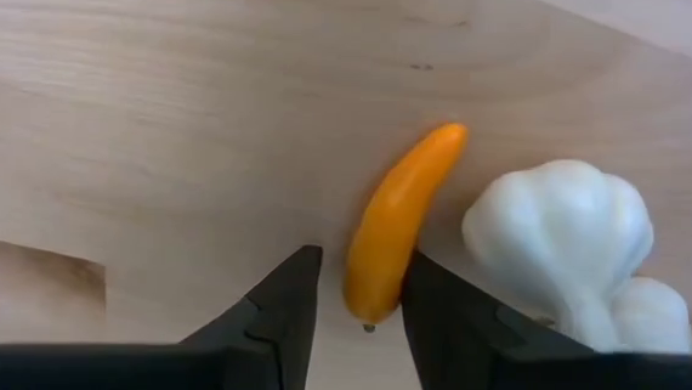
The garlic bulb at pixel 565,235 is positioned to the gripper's right.
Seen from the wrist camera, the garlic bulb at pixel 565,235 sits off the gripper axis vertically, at 2.2 cm up.
